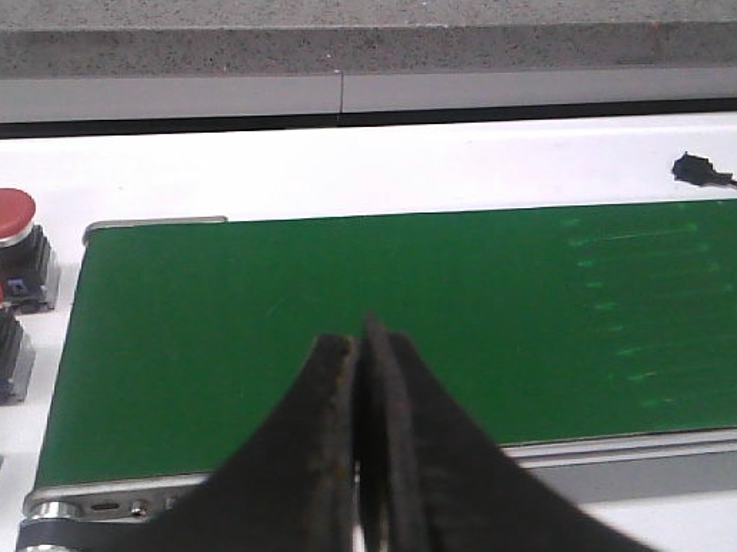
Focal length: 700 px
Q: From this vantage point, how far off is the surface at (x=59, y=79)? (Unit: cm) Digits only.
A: 51.2
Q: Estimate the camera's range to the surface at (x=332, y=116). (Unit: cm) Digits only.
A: 57.8
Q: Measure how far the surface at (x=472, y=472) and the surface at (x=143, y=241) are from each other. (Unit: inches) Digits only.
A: 13.7
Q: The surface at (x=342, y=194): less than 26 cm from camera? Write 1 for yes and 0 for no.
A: 0
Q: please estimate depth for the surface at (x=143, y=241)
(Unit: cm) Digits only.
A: 39.3
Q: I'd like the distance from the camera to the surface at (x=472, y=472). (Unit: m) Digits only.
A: 0.073
